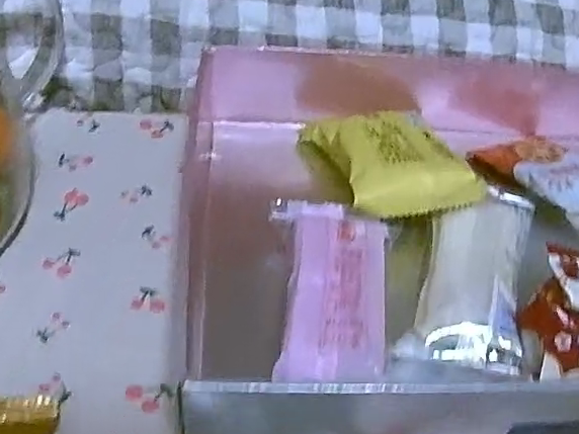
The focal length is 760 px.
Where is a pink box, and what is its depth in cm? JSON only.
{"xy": [255, 97], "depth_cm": 36.8}
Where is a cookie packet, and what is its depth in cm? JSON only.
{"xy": [333, 339], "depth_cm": 25.7}
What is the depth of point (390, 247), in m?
0.315
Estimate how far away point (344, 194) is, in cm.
35.1
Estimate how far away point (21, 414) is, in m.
0.251
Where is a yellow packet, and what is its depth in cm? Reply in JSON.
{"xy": [396, 165], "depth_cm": 31.1}
